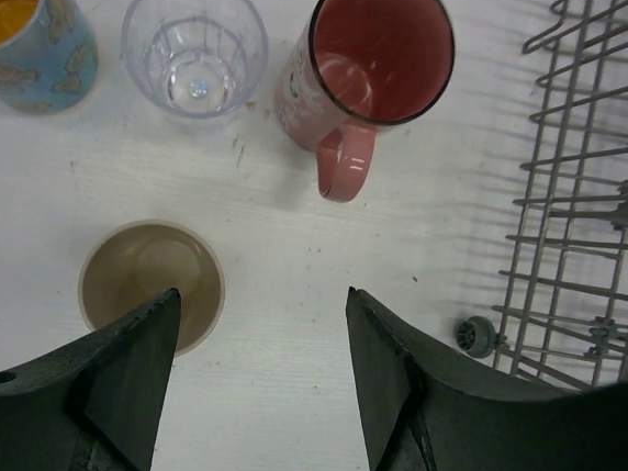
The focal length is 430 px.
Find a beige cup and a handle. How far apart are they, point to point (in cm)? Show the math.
Beige cup: at (146, 258), depth ≈ 32.7 cm
Handle: at (344, 154), depth ≈ 24.1 cm
Gap in the image plane ≈ 15.1 cm
Depth gap = 32.7 − 24.1 = 8.6 cm
Distance = √(gap in the image plane² + depth gap²) = √(15.1² + 8.6²) = 17.4 cm
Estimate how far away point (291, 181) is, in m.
0.348
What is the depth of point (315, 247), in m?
0.354
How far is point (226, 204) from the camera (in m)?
0.340
